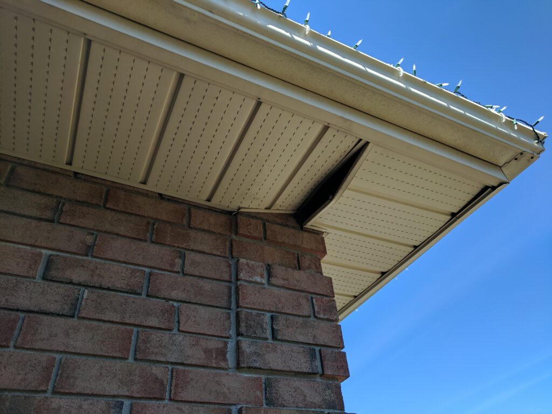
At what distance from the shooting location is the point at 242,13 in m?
1.19

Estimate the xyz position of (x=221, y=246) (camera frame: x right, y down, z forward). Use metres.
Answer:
(-0.20, 0.14, 1.58)

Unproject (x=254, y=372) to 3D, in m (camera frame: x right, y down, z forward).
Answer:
(-0.06, 0.50, 1.32)

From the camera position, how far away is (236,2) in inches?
47.3

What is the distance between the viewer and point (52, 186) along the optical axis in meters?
1.45

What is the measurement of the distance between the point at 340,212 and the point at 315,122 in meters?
0.49

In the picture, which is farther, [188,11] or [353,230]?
[353,230]

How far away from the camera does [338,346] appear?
4.90 ft

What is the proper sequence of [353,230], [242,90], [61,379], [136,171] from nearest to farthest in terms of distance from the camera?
[61,379]
[242,90]
[136,171]
[353,230]

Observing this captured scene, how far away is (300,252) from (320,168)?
1.14ft

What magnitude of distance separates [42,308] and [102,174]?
0.52 meters

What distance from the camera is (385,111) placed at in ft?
4.66

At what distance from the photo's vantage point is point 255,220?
67.9 inches

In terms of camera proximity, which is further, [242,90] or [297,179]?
[297,179]

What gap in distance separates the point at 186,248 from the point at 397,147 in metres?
0.81

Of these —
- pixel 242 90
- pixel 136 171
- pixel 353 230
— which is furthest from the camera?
pixel 353 230

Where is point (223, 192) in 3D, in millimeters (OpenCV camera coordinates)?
(-199, -54, 1646)

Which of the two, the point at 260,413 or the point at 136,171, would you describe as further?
the point at 136,171

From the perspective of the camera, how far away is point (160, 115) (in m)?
1.37

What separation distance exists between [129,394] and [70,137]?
824mm

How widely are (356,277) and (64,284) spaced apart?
1411mm

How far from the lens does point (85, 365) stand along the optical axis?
1.14 meters

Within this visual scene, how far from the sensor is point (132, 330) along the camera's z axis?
1.25 meters
